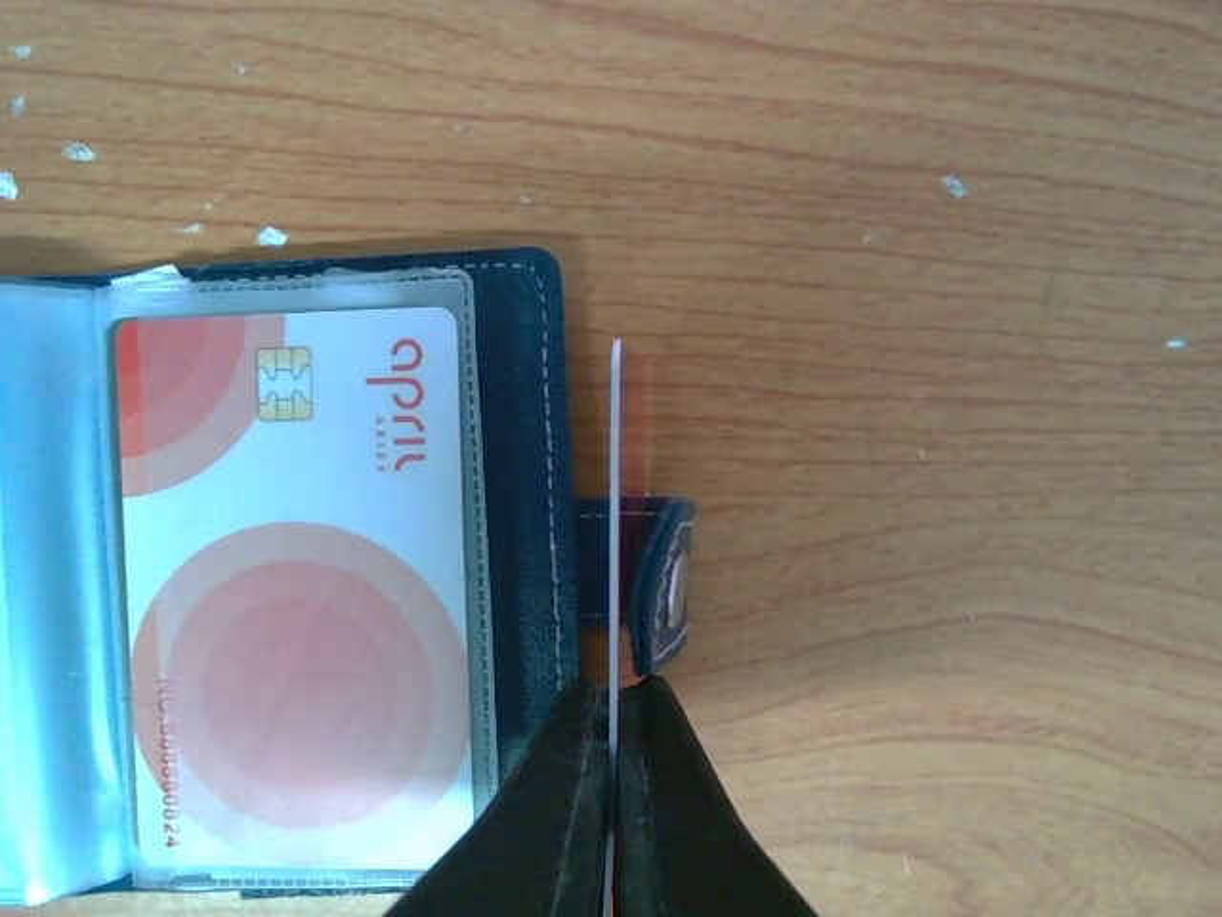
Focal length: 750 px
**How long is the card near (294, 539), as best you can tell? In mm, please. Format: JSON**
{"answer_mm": 85}

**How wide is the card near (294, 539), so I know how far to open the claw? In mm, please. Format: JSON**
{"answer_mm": 52}

